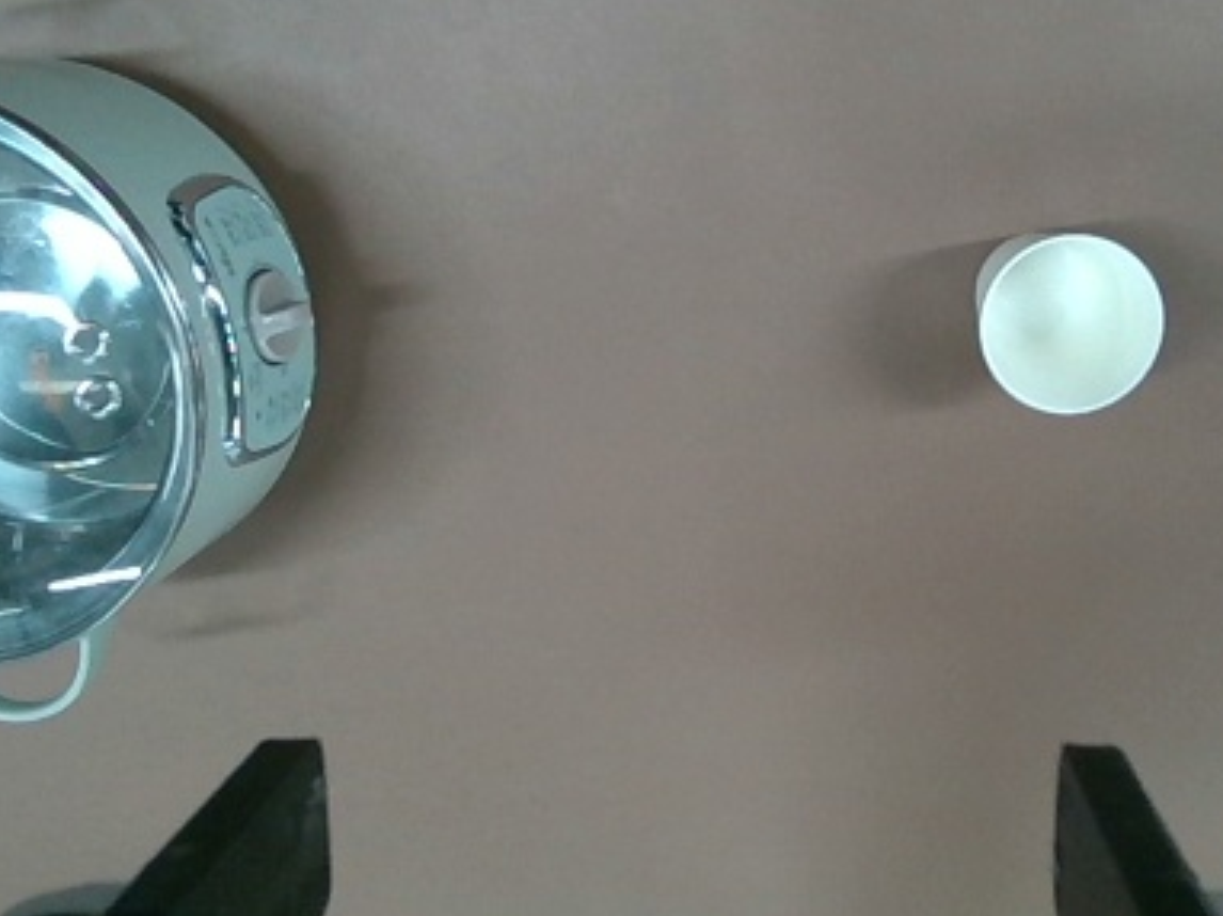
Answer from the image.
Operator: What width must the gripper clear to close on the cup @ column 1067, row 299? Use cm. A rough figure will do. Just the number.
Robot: 8
